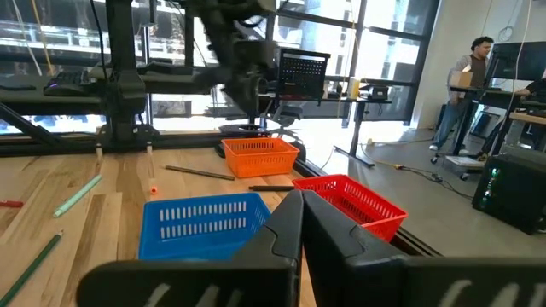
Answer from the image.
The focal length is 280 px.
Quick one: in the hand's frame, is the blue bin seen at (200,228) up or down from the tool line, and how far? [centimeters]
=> 17.1 down
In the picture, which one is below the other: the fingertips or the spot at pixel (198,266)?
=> the spot at pixel (198,266)
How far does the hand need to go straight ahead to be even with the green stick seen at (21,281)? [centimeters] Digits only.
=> 12.1
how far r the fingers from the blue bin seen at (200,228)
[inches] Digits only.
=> 11.9
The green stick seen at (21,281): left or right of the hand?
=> left
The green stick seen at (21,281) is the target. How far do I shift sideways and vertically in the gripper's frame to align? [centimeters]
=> 27.4 left and 16.5 down
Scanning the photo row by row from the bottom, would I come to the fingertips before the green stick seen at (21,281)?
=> no
